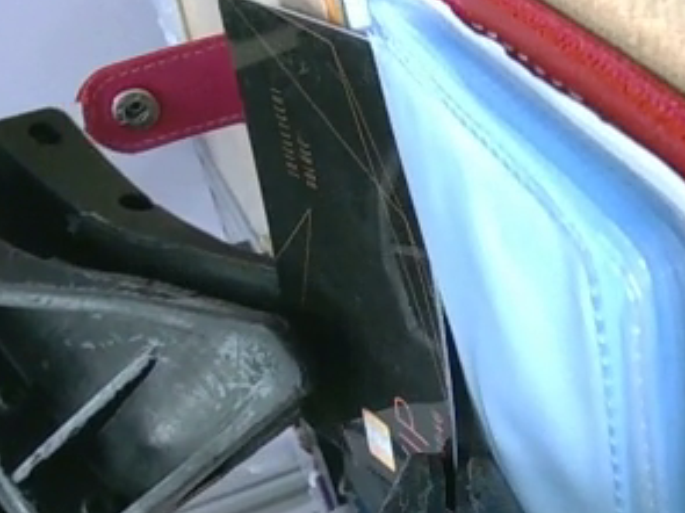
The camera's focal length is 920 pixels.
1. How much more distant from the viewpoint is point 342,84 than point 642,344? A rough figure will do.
67 millimeters
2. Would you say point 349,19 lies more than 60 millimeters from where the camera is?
yes
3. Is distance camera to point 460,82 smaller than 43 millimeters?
no
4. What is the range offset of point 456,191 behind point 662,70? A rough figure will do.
27 millimeters
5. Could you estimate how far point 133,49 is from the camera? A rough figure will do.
691 millimeters
